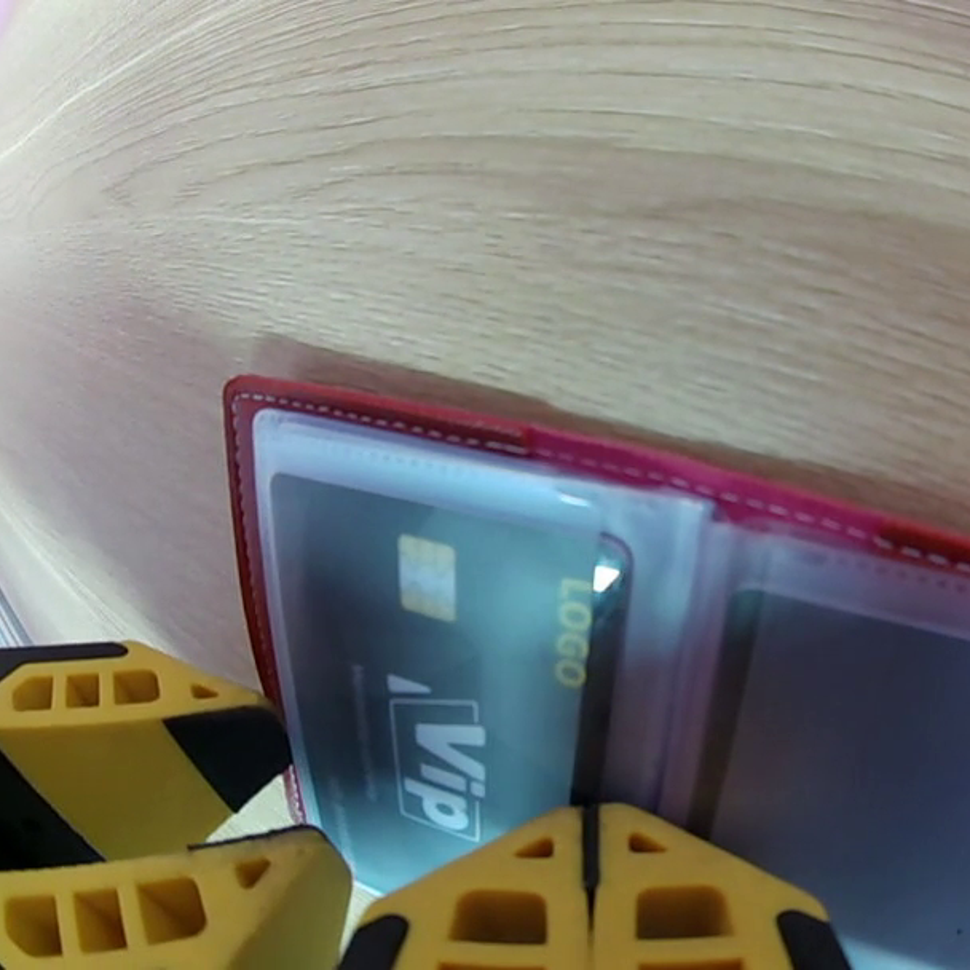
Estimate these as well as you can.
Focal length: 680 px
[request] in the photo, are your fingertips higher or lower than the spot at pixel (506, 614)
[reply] lower
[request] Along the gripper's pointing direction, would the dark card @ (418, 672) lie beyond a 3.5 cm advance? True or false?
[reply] false
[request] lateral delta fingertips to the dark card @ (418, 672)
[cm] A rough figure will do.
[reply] left by 3 cm
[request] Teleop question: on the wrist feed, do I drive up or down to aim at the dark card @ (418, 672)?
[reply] up
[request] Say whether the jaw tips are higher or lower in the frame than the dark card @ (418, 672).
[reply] lower
